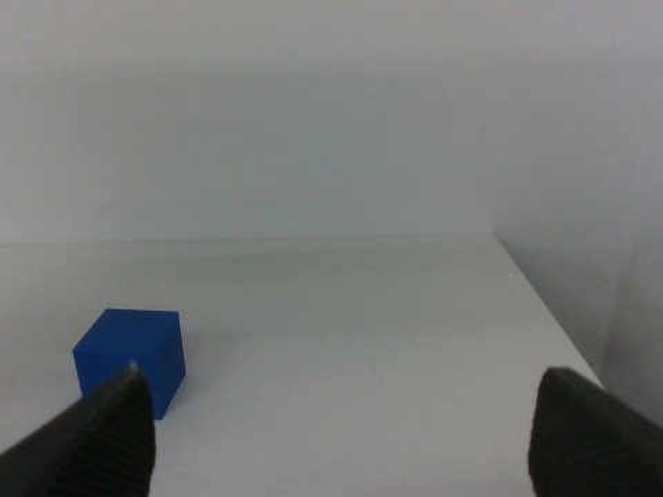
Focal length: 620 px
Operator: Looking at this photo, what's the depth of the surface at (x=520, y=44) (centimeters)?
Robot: Roughly 59.3 cm from the viewpoint.
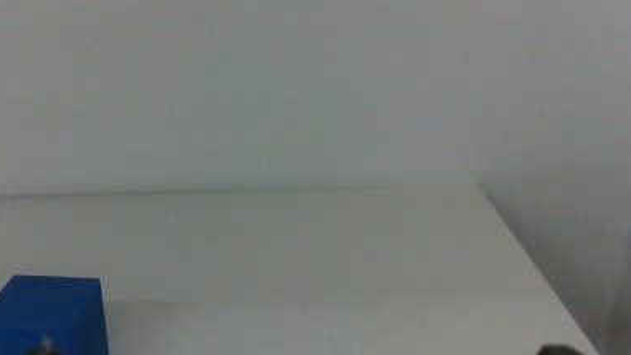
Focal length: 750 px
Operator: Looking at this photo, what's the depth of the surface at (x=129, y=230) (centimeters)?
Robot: Roughly 57.8 cm from the viewpoint.
